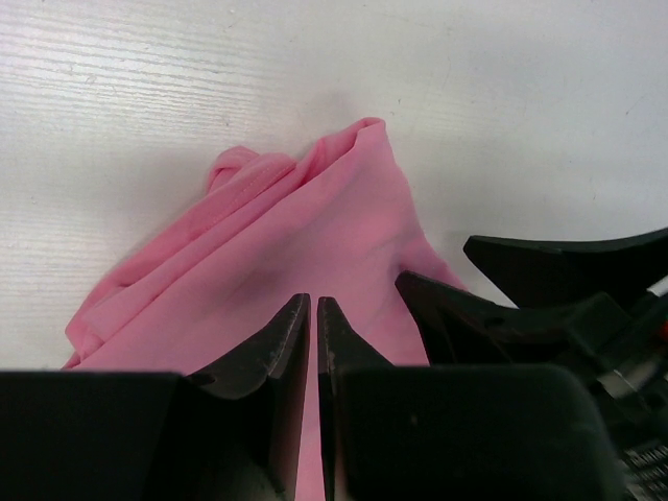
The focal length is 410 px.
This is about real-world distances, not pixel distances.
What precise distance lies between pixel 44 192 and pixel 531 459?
0.782ft

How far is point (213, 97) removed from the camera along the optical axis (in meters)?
0.22

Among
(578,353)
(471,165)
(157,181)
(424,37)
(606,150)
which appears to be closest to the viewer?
(578,353)

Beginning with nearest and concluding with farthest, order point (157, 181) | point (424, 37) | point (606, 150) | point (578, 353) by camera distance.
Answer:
point (578, 353)
point (157, 181)
point (424, 37)
point (606, 150)

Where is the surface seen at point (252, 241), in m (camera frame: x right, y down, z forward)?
(-0.040, -0.008, 0.211)

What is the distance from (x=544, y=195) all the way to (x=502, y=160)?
0.05 m

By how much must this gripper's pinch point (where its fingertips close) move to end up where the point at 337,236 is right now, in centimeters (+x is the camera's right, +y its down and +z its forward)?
(1.0, -2.9, 8.1)

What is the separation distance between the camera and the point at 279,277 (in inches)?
8.88

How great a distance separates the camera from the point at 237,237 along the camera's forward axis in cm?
20.8

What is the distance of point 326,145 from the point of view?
8.84 inches

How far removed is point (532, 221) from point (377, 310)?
15.1cm

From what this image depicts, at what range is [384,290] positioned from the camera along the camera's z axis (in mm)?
258

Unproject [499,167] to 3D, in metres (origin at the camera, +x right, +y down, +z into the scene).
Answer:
(0.121, -0.064, 0.291)

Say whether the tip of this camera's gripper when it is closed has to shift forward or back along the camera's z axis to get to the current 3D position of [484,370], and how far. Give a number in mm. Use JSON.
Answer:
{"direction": "back", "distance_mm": 114}

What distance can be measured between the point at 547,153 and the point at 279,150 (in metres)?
0.20

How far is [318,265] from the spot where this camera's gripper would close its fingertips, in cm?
8.4

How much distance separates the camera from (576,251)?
0.19m

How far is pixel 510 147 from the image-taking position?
289mm

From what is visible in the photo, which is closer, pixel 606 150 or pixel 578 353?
pixel 578 353

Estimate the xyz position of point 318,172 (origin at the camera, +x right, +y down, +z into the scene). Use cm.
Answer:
(-0.6, -4.6, 22.2)

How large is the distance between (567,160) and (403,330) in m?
0.18

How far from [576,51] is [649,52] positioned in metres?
0.07

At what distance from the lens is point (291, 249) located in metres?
0.22

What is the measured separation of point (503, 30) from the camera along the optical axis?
0.26m

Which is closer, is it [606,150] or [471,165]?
[471,165]

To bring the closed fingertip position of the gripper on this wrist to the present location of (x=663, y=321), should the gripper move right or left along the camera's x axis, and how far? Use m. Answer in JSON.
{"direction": "right", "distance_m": 0.108}

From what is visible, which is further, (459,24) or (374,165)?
(459,24)
